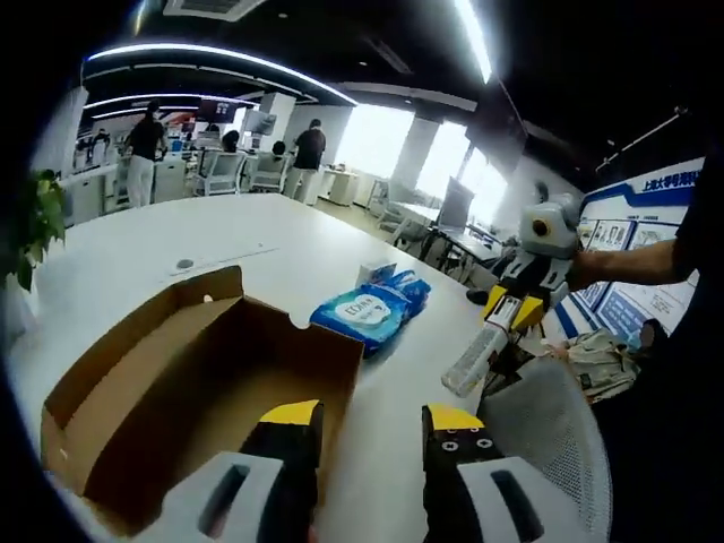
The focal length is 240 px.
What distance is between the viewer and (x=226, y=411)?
204mm

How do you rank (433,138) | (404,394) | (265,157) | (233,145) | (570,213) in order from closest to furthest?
(570,213)
(404,394)
(233,145)
(265,157)
(433,138)

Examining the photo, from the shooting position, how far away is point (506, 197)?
3.298 m

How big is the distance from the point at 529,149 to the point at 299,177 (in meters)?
3.726

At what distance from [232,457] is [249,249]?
56.3 centimetres

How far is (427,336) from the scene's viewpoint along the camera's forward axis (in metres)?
0.463

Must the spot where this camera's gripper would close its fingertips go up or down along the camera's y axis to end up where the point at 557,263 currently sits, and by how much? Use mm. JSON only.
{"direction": "up", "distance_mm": 90}

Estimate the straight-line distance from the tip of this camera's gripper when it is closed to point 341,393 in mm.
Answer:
169

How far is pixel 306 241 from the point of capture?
0.670 metres

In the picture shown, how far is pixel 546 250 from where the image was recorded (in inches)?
9.50

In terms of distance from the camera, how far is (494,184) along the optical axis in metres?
3.309

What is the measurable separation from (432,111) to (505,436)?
476.0cm

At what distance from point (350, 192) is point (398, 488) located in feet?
14.927

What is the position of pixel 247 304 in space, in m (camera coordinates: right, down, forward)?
(-0.144, 0.012, 0.246)

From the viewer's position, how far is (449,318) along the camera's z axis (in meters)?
0.558

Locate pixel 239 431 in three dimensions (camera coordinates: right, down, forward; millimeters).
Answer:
(-141, 144, 192)

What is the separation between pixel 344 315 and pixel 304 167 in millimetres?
3131

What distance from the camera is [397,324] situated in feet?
1.292

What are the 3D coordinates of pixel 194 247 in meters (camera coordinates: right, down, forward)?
(-0.430, -0.114, 0.447)

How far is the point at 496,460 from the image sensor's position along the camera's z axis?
0.056m

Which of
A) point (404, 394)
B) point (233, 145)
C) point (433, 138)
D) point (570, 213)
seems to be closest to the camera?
point (570, 213)

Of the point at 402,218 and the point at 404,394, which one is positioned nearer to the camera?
the point at 404,394

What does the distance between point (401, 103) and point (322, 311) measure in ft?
15.735

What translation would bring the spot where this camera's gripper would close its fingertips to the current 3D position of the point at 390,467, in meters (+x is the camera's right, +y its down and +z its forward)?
(0.023, 0.145, 0.092)

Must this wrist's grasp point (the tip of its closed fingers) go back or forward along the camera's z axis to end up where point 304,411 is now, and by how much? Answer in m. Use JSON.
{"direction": "back", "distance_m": 0.030}

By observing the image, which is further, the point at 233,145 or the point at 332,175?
the point at 332,175

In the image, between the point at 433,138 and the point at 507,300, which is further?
the point at 433,138
